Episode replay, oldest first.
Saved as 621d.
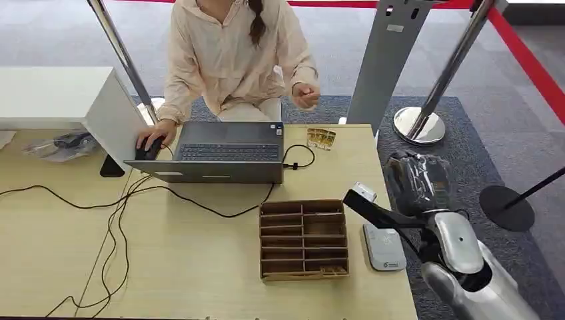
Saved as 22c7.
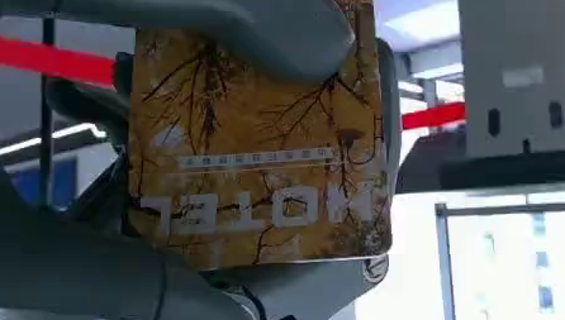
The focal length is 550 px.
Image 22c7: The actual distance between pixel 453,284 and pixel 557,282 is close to sixty-five centimetres.
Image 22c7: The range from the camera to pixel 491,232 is three hundred forty-one centimetres.
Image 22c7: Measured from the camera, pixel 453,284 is three hundred fifty-five centimetres away.
